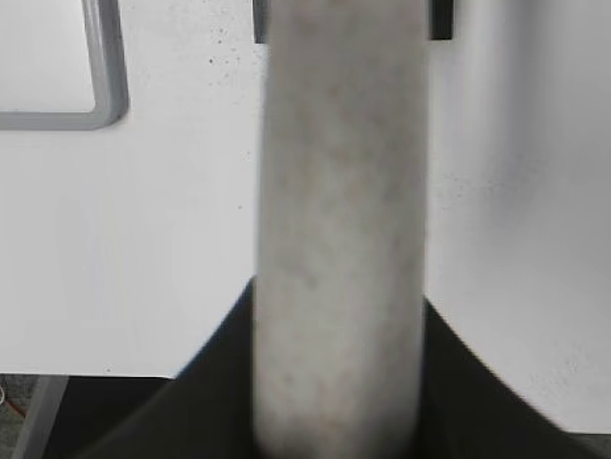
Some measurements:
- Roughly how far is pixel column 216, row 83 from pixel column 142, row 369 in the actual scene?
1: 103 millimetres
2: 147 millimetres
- 2
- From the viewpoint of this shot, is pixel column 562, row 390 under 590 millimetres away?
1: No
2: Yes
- 2
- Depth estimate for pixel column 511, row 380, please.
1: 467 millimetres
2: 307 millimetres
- 2
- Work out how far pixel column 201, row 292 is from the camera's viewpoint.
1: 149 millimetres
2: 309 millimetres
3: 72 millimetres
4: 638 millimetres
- 2
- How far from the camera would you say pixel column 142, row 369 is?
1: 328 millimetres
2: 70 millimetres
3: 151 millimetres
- 1
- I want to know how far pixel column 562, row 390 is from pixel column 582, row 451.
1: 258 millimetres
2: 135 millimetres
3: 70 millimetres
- 1
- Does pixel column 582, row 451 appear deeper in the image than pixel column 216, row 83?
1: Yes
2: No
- 2
